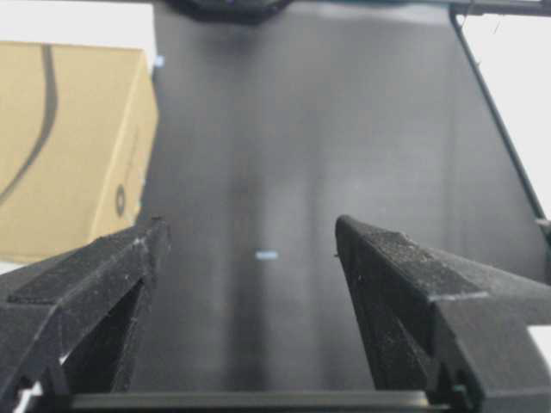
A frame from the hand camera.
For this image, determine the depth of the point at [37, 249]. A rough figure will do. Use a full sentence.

The point at [37, 249] is at a depth of 320 millimeters.

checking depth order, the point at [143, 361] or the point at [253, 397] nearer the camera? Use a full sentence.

Of the point at [143, 361] and the point at [253, 397], the one in front from the camera's view is the point at [253, 397].

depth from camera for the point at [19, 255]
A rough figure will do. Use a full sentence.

Along the camera's viewing axis, the point at [19, 255] is 318 millimeters out.

